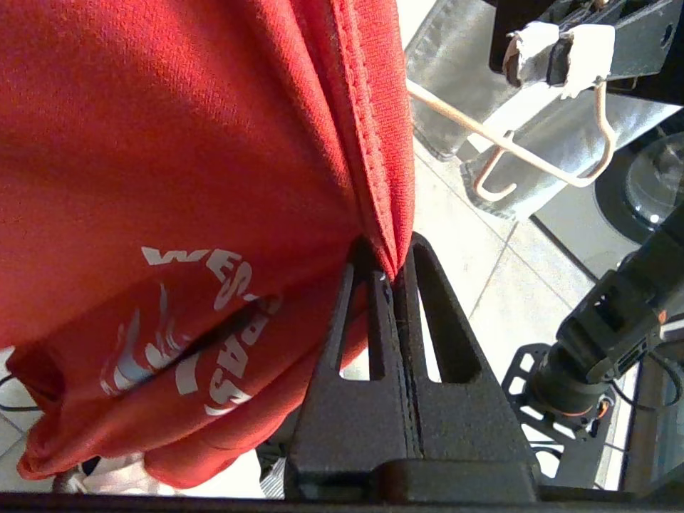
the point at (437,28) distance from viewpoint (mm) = 759
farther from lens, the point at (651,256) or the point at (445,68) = point at (445,68)
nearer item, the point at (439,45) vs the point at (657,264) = point at (657,264)
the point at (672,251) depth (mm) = 476
